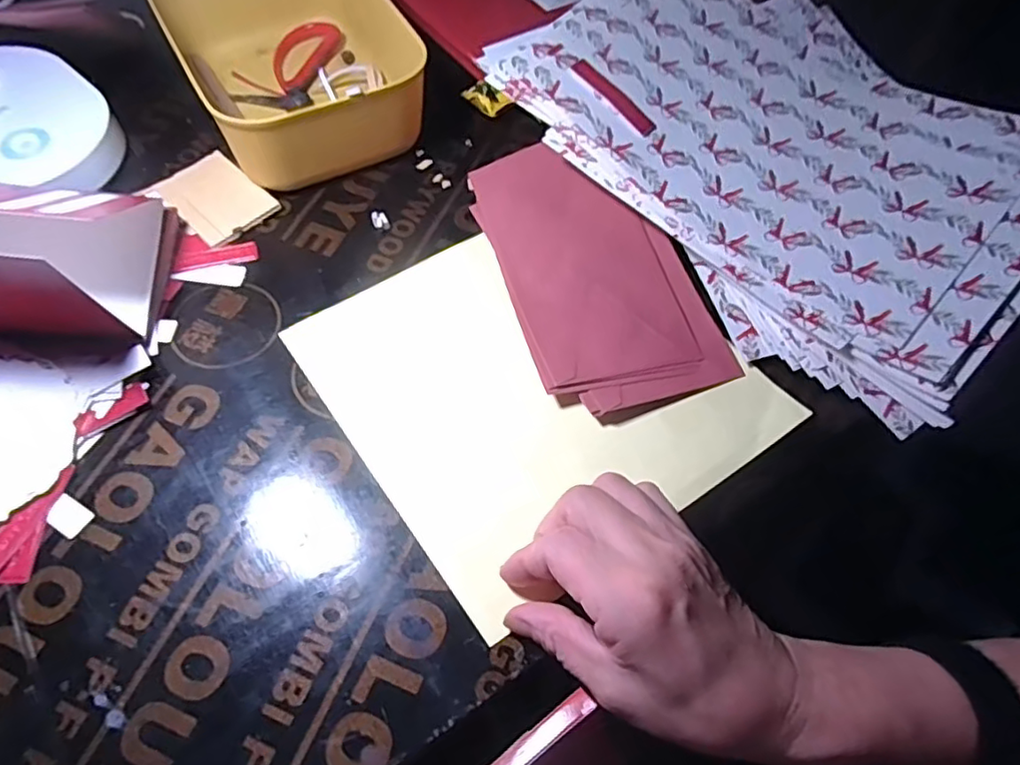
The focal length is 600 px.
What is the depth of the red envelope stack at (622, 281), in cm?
36.4
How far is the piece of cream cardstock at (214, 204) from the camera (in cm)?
39.1
